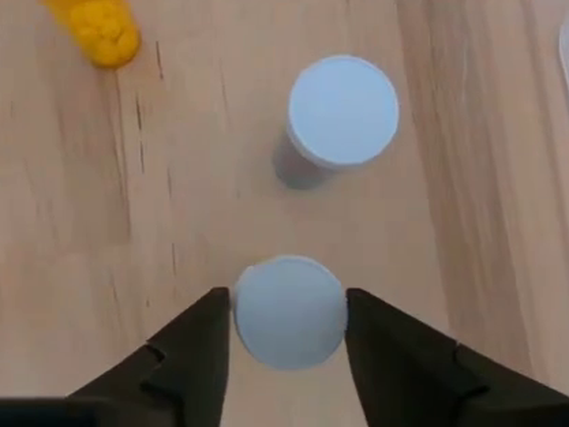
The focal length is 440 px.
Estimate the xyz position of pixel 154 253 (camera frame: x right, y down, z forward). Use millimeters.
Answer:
(-47, 14, 159)

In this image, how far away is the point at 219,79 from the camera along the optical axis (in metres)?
0.165

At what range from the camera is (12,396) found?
0.149 m

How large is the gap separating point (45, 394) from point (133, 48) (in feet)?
0.424

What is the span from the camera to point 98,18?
5.57 inches

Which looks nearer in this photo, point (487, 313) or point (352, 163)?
point (352, 163)

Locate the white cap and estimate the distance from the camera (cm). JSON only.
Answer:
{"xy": [287, 313], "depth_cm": 11.7}

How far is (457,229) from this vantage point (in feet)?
0.557

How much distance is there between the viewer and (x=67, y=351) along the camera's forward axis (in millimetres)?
153

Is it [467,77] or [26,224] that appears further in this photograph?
[467,77]

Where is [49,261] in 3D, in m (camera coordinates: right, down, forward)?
(-0.085, 0.017, 0.155)

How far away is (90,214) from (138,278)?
2.9cm

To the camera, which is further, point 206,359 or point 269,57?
point 269,57

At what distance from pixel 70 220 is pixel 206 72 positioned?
7.4cm

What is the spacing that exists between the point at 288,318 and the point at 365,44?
11.0cm

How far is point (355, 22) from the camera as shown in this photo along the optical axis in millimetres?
172

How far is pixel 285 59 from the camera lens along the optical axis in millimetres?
168

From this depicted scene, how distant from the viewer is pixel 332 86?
0.106 meters
